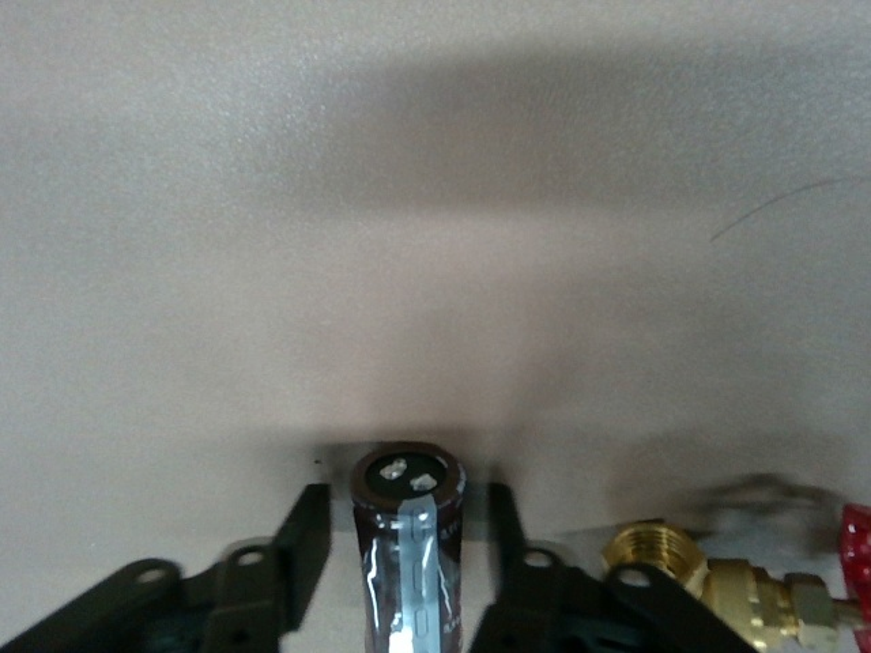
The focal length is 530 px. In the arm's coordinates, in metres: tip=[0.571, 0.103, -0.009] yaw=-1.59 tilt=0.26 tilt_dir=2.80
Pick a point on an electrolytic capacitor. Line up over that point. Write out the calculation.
Electrolytic capacitor: pixel (406, 546)
Spot straight below the gripper: (406, 531)
Offset right in the picture ~ 0.005 m
Offset up in the picture ~ 0.021 m, after correcting for the viewing angle (in raw pixels, the point is below the landing spot)
Picture right, in the arm's axes = (cos(yaw), sin(yaw)) = (cos(-1.59), sin(-1.59)) = (-0.019, -1.000)
Picture up, in the arm's axes = (-sin(yaw), cos(yaw)) = (1.000, -0.019)
Move = offset right * picture right + offset up * picture up = 0.005 * (-0.019, -1.000) + 0.021 * (1.000, -0.019) = (0.021, -0.005) m
Target = tip + move = (0.571, 0.103) + (0.021, -0.005) = (0.592, 0.098) m
Length of the move = sqrt(0.021**2 + (-0.005)**2) = 0.022 m
Lined up already (within 0.02 m)? 0.022 >= 0.02, so no
